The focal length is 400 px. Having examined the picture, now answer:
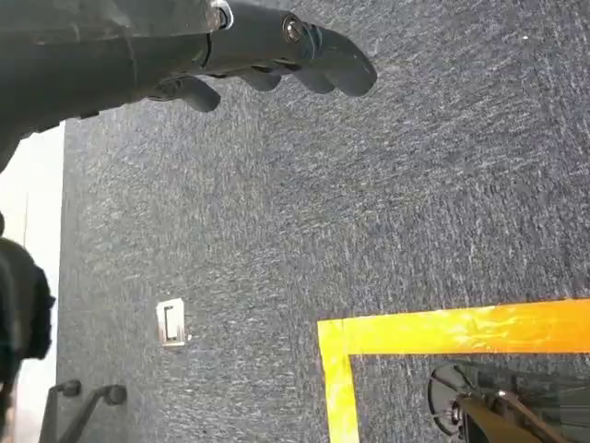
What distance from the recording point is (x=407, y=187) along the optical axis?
62.8 centimetres

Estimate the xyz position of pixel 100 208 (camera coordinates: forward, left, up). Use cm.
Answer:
(134.9, 68.1, 4.7)

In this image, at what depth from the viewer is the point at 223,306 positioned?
894mm

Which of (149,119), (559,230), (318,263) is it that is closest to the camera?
(559,230)

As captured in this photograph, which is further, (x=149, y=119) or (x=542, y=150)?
(x=149, y=119)

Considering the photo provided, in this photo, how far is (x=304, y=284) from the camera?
74.8 centimetres

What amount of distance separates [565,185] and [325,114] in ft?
1.337

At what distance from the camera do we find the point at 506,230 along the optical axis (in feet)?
1.725

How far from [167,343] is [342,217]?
61.8cm

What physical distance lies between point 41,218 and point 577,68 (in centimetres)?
179.1

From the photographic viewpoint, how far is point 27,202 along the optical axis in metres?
1.599

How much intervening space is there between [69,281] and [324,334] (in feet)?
3.860

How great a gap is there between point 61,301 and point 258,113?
1.163 meters

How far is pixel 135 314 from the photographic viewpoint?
1136 mm

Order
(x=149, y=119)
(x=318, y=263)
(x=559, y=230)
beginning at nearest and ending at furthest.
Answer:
(x=559, y=230)
(x=318, y=263)
(x=149, y=119)

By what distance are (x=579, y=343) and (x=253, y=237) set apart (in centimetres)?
58.1

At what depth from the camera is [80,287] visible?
1.389m

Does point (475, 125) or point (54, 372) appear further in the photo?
point (54, 372)

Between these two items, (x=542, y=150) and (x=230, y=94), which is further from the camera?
(x=230, y=94)

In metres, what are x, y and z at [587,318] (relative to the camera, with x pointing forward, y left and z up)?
(0.460, -0.335, -0.112)

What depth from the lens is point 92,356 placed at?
50.49 inches

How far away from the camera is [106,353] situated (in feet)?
4.020

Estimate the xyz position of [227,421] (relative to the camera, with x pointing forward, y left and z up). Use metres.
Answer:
(0.854, 0.149, -0.438)
